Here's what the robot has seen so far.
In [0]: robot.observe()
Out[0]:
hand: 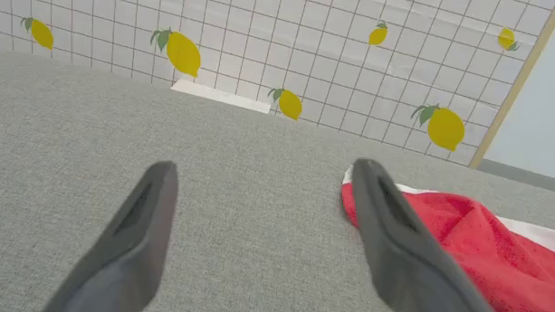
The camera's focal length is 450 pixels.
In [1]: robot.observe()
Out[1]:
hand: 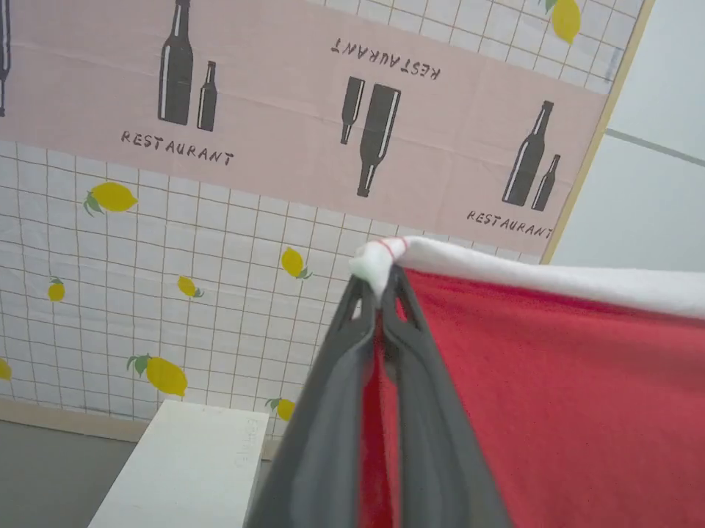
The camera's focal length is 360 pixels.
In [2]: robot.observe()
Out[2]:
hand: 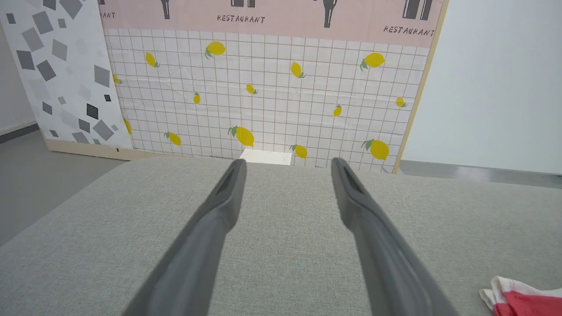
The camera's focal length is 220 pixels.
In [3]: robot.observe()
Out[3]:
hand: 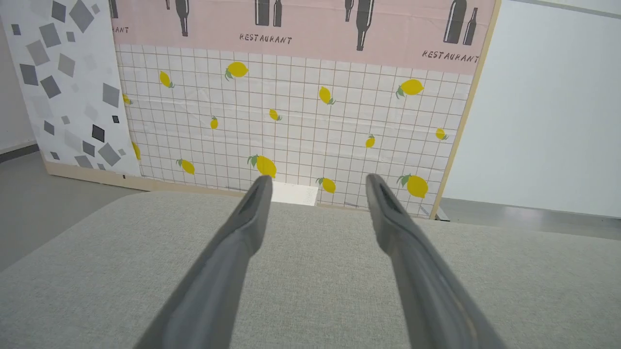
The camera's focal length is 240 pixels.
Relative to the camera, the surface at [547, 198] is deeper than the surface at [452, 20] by 12.6 in.
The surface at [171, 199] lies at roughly 16.2 in from the camera.
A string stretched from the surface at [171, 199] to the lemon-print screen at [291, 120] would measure 19.1 in.
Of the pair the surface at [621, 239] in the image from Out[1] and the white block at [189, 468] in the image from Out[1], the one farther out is the surface at [621, 239] in the image from Out[1].
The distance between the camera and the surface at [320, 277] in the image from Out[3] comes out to 10.7 in.
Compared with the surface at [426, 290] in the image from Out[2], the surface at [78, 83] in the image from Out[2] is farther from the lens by 32.3 in.
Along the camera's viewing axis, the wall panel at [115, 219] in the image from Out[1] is 22.6 in out.
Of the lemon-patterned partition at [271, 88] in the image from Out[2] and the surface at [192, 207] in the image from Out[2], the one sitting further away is the lemon-patterned partition at [271, 88] in the image from Out[2].
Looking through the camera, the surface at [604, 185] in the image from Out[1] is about 30.3 in away.
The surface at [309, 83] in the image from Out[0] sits 35.2 in from the camera.
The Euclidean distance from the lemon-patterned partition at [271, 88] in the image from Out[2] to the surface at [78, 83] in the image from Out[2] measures 31.7 in.
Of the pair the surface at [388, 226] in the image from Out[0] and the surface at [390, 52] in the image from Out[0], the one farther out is the surface at [390, 52] in the image from Out[0].
